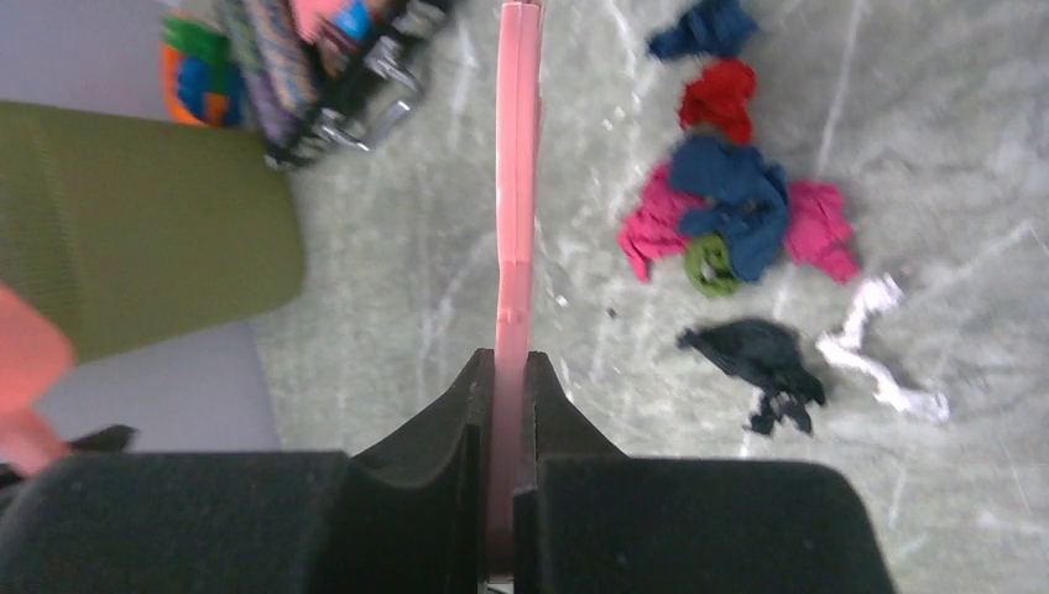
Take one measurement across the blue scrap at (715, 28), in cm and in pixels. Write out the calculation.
Real size: about 5.1 cm
Endpoints: (657, 31), (758, 27)
Apparent size = sqrt((758 - 657)^2 + (31 - 27)^2) = 101 px
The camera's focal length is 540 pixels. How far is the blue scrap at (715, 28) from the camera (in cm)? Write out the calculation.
Depth = focal length * real size / apparent size = 540 * 5.1 / 101 = 27.3 cm
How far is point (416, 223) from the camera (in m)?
0.463
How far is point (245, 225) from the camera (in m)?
0.538
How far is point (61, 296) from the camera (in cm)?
42.2
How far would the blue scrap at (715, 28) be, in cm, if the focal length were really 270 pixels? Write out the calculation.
Depth = focal length * real size / apparent size = 270 * 5.1 / 101 = 13.6 cm
